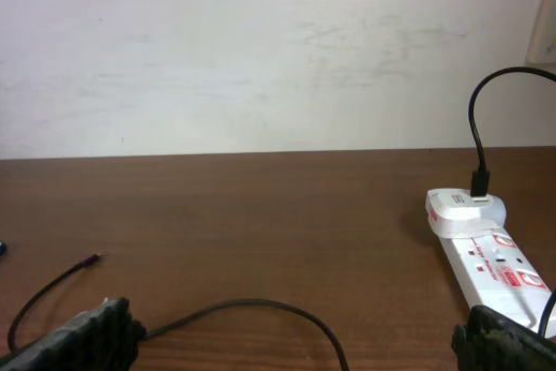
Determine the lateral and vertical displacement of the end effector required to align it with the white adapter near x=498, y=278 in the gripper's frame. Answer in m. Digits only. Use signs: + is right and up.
[0.171, -0.122]
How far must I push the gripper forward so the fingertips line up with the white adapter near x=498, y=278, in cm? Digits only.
17.2
